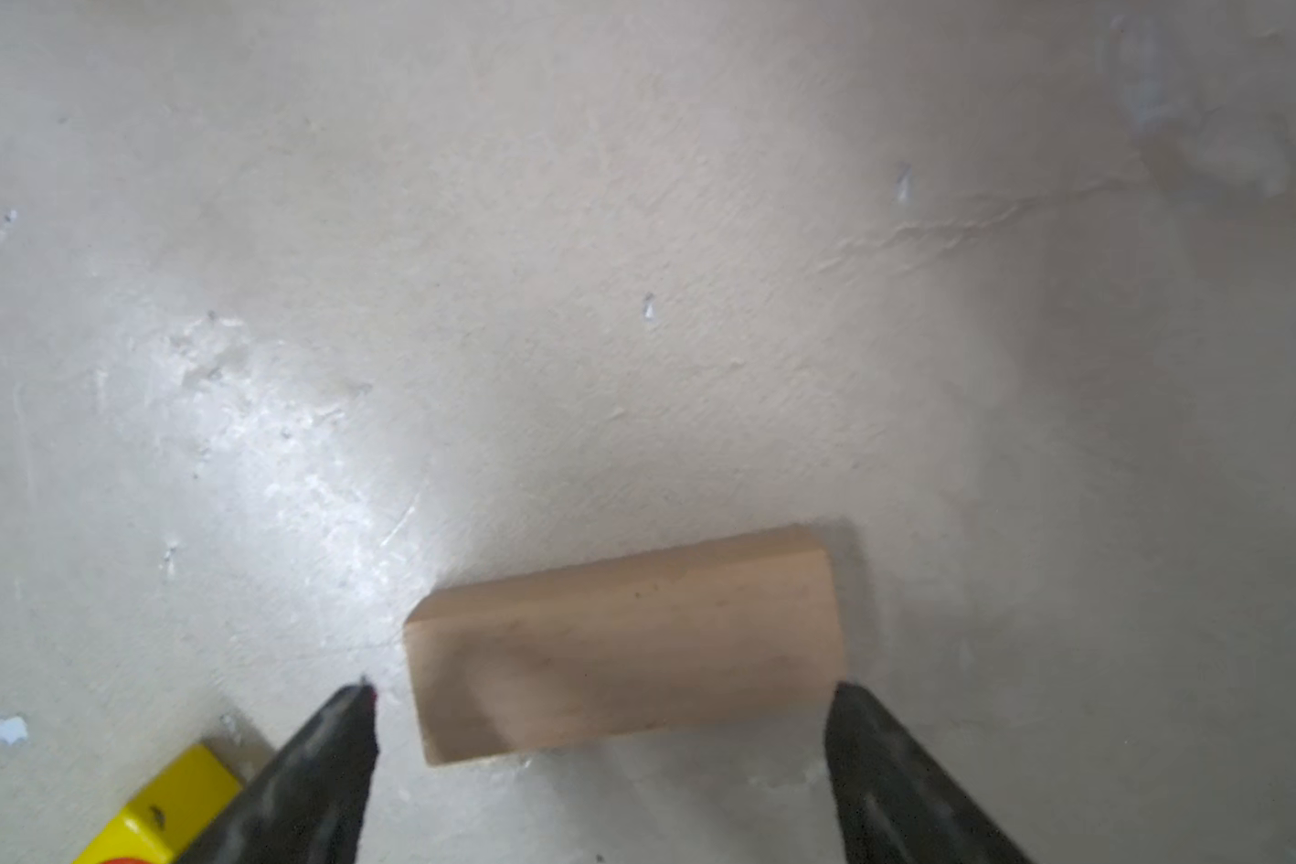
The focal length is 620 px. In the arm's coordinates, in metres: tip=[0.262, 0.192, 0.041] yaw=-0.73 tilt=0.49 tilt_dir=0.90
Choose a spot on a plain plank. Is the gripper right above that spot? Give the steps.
Plain plank: at (622, 646)
Where the gripper would land: (598, 684)
Gap right in the image ≈ 0.004 m
Gap up in the image ≈ 0.006 m
Image right, in the arm's axes = (cos(yaw), sin(yaw)) = (cos(-0.73), sin(-0.73)) = (0.745, -0.667)
Image up, in the arm's axes = (-sin(yaw), cos(yaw)) = (0.667, 0.745)
Move = gap right × image right + gap up × image up = 0.004 × (0.745, -0.667) + 0.006 × (0.667, 0.745) = (0.007, 0.002) m
Target = tip + move = (0.262, 0.192) + (0.007, 0.002) = (0.269, 0.194) m
Distance to move = √(0.007² + 0.002²) = 0.007 m
Lined up (within 0.02 m)? 0.007 < 0.02, so yes
